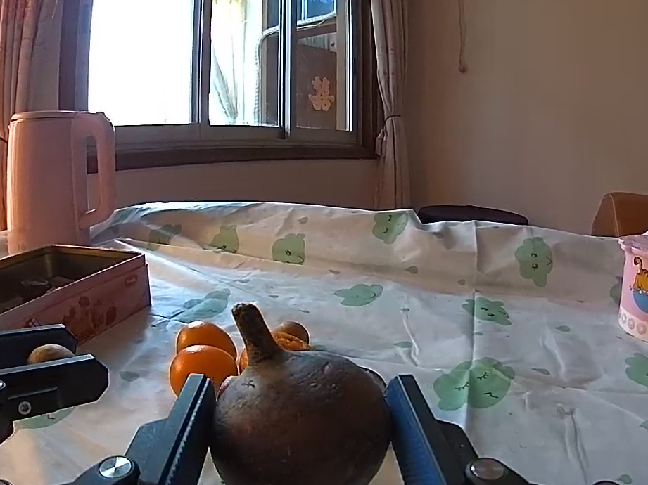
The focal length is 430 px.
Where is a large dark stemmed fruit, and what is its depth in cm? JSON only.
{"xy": [302, 427], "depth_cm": 9.2}
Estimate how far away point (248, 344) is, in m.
0.11
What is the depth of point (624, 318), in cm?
31.6
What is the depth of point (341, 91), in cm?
234.9
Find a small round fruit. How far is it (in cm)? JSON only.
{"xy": [216, 363], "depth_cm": 22.7}
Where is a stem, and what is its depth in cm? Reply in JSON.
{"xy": [259, 341], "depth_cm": 10.8}
